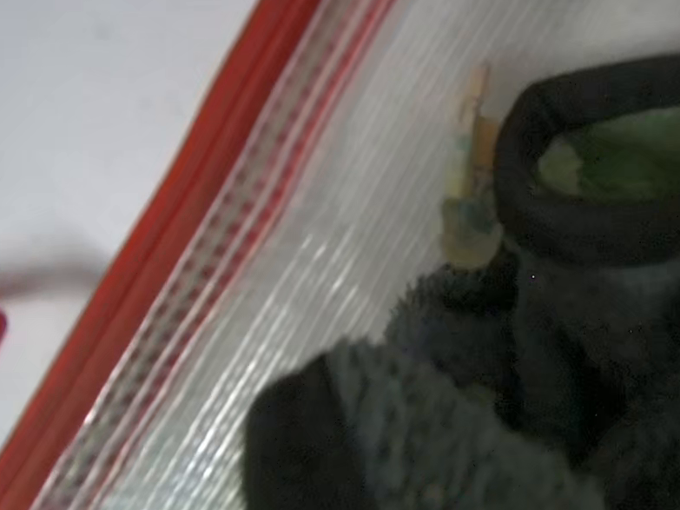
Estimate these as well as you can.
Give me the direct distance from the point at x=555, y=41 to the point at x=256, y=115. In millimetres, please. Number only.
55
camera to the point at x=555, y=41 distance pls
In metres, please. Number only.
0.099
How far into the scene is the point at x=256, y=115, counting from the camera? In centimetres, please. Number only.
11.1
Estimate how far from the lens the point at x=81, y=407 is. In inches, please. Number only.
4.9
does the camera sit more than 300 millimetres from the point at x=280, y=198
No
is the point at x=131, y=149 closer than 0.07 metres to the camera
No
